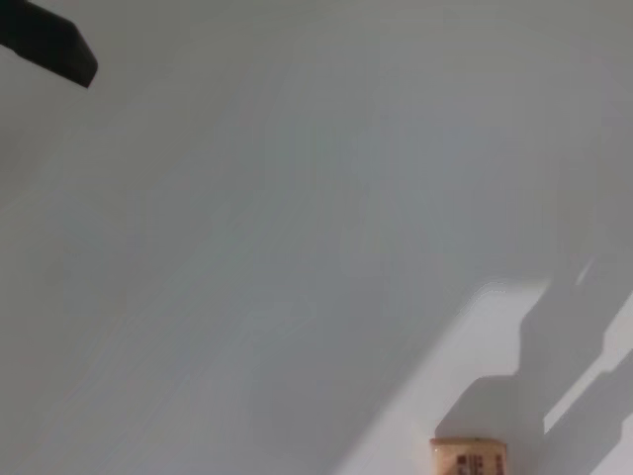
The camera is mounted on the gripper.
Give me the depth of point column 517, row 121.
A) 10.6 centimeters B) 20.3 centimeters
B) 20.3 centimeters
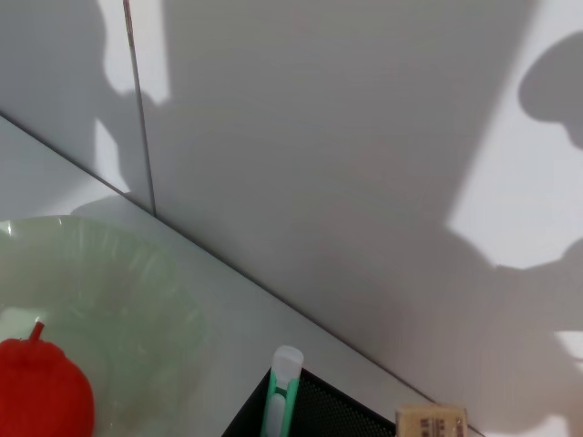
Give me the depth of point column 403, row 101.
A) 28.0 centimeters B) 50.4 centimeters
A) 28.0 centimeters
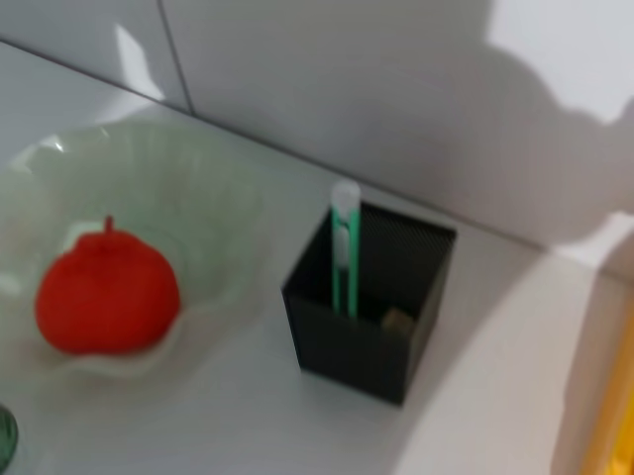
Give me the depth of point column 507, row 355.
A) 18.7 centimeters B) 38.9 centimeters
B) 38.9 centimeters
